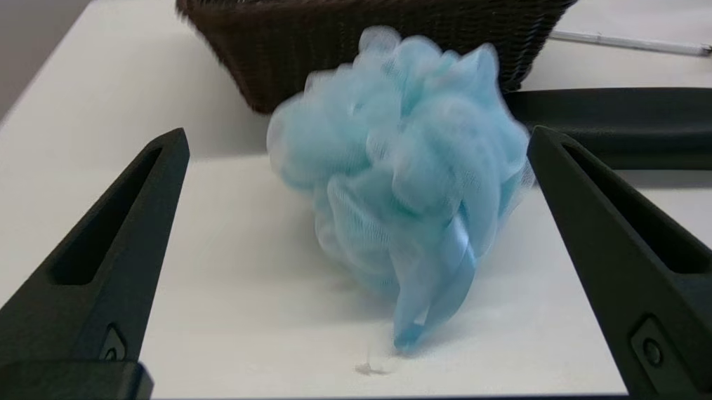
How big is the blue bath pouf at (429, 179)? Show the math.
Actual size ≈ 12.7 cm
Opposite edges: (346, 64), (484, 255)
Apparent size = sqrt((484 - 346)^2 + (255 - 64)^2) = 236 px
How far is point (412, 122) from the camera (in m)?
0.219
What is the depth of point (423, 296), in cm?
23.2
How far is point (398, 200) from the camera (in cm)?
22.0
